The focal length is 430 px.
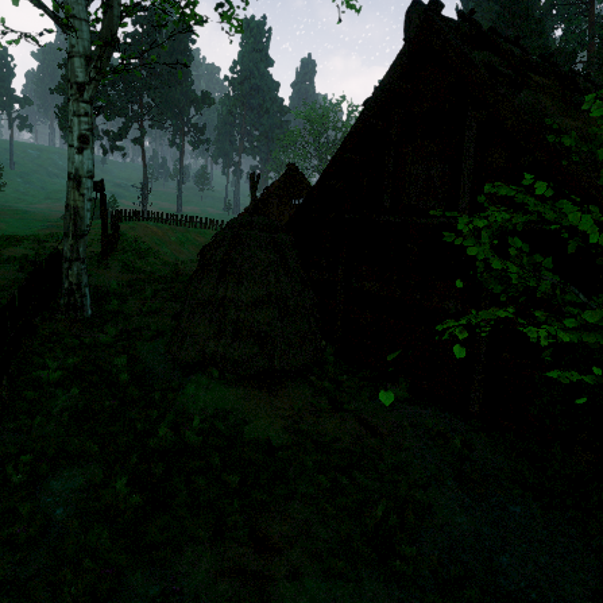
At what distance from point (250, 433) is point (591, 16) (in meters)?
84.9

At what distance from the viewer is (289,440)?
700 cm

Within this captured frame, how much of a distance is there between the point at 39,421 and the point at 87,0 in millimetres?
9844

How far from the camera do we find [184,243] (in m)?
43.0

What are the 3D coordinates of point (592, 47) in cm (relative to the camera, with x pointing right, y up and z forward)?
(4440, 3883, 6291)

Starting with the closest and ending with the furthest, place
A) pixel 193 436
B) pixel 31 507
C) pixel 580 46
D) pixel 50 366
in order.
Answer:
pixel 31 507 < pixel 193 436 < pixel 50 366 < pixel 580 46

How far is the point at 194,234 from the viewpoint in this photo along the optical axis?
45895mm

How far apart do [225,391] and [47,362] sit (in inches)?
127

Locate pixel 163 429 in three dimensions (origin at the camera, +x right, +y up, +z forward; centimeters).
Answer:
(-218, -199, 701)

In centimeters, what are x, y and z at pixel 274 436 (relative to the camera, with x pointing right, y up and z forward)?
(-45, -212, 713)

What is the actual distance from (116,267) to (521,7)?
65458 mm

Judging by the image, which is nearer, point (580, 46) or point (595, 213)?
point (595, 213)

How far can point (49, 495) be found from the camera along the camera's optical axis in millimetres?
5736

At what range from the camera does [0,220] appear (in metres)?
44.9

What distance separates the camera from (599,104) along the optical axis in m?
3.85

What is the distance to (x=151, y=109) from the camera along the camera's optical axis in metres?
74.0

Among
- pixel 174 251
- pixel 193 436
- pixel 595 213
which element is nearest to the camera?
pixel 595 213

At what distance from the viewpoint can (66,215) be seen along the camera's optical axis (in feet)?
34.7

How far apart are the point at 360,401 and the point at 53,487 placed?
5.16 meters

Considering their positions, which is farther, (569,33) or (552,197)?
(569,33)

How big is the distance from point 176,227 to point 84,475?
1632 inches

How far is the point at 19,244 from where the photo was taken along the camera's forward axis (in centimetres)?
2345

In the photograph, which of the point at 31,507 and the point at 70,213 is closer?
the point at 31,507
